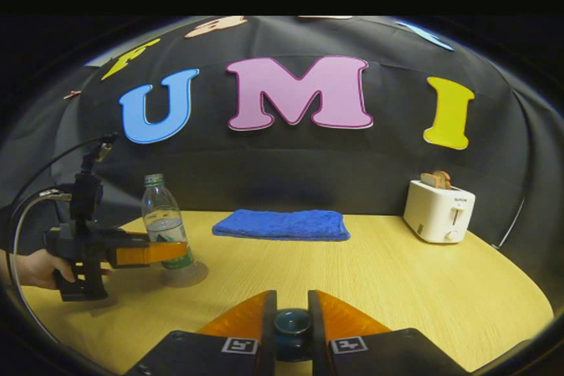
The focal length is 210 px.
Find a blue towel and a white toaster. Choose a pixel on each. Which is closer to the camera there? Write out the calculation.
Blue towel: pixel (317, 225), depth ≈ 56.9 cm
White toaster: pixel (440, 207), depth ≈ 42.3 cm
Comparison: 42.3 < 56.9
Answer: white toaster
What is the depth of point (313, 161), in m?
0.578
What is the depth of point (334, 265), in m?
0.407
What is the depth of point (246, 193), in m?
0.649
